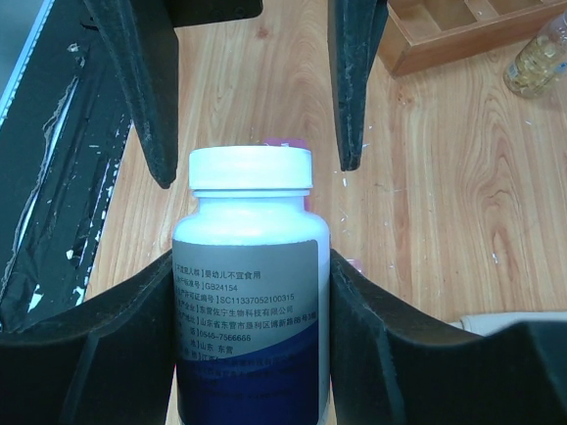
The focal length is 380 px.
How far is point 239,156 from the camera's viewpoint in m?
0.103

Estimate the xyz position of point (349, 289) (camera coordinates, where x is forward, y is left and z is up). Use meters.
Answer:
(0.102, -0.017, -0.020)

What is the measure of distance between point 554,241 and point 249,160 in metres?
0.373

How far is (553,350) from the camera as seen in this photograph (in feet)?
0.110

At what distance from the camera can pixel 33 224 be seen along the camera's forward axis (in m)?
0.318

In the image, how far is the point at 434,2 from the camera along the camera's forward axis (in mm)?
438

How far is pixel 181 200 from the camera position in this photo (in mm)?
341

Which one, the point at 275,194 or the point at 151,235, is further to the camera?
the point at 151,235

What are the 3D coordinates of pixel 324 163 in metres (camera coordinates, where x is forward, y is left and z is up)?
(0.369, -0.039, 0.048)

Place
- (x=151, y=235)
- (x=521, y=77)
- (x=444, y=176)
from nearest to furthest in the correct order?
1. (x=151, y=235)
2. (x=444, y=176)
3. (x=521, y=77)

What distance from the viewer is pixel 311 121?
38.5 cm

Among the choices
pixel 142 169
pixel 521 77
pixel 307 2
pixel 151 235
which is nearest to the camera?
pixel 151 235

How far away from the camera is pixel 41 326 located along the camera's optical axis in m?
0.075

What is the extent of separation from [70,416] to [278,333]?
0.169ft

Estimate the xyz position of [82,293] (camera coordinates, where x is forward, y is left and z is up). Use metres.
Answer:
(0.304, 0.163, -0.066)

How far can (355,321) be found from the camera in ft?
0.290

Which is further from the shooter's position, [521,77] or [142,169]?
[521,77]

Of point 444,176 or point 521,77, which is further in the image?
point 521,77

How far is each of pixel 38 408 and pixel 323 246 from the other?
0.076 metres

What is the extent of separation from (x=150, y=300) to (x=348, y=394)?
57 millimetres

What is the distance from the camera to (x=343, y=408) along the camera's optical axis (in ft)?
0.343

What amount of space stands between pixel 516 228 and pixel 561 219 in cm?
4.9

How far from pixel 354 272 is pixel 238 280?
0.038 m
